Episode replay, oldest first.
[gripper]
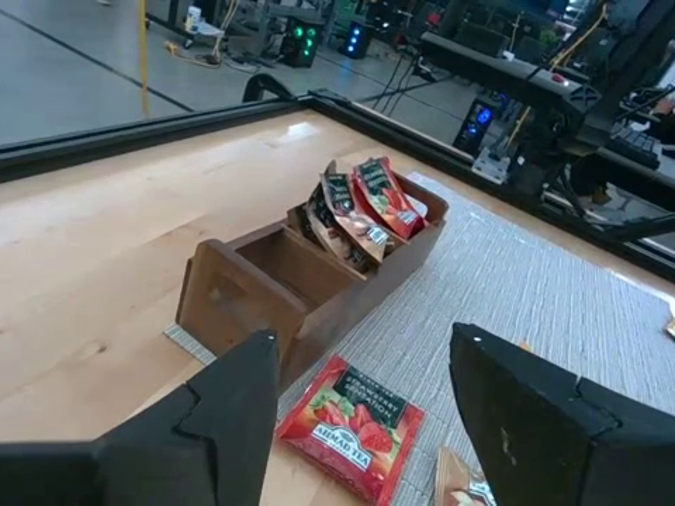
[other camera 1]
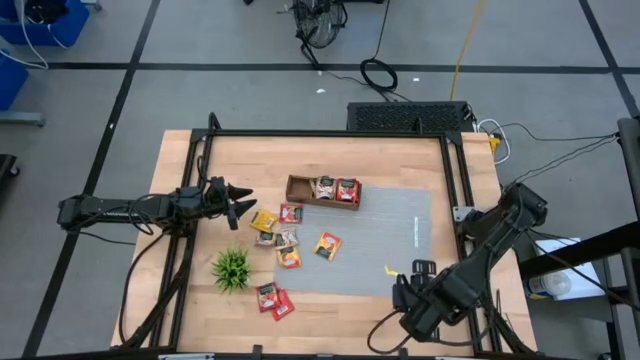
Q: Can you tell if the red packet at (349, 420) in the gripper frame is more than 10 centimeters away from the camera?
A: Yes
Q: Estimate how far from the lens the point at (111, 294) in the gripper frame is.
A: Close to 27 centimeters.
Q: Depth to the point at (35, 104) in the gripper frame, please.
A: I'd estimate 228 centimeters.
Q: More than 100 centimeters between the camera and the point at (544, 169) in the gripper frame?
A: No
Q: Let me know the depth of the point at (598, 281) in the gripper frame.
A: The point at (598, 281) in the gripper frame sits about 57 centimeters away.
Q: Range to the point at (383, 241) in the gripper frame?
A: Around 33 centimeters.
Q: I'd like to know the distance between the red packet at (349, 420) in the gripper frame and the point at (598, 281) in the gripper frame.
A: It comes to 45 centimeters.
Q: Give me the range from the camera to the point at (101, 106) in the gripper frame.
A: Estimated at 253 centimeters.
